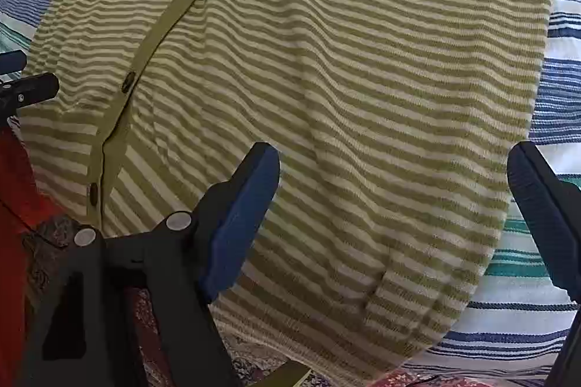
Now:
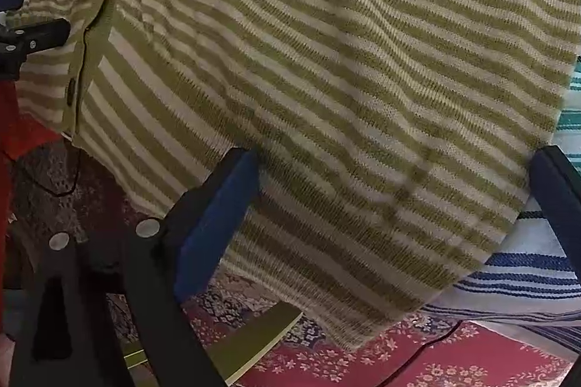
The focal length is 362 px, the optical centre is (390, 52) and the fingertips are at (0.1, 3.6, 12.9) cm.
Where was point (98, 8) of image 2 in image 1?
[113, 124]
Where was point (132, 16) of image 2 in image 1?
[146, 138]
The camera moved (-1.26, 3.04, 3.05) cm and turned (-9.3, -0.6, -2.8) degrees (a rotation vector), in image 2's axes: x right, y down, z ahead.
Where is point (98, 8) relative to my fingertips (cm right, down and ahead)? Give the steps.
Same point in image 1: (113, 124)
Lens distortion: too large to triangulate
Estimated depth ~ 14.4 cm
Right of the camera ~ -15.4 cm
Down from the camera ~ -2.3 cm
From the fingertips = (right, down, depth) - fingertips = (-15.4, -2.3, 14.4) - (0.1, 3.6, 12.9) = (-15.5, -5.9, 1.5) cm
Is that point where the fingertips would close? no
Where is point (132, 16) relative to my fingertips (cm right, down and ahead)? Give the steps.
Same point in image 1: (146, 138)
Lens distortion: too large to triangulate
Estimated depth ~ 13.8 cm
Right of the camera ~ -12.2 cm
Down from the camera ~ -1.7 cm
From the fingertips = (right, down, depth) - fingertips = (-12.2, -1.7, 13.8) - (0.1, 3.6, 12.9) = (-12.3, -5.3, 0.9) cm
Is that point where the fingertips would close? no
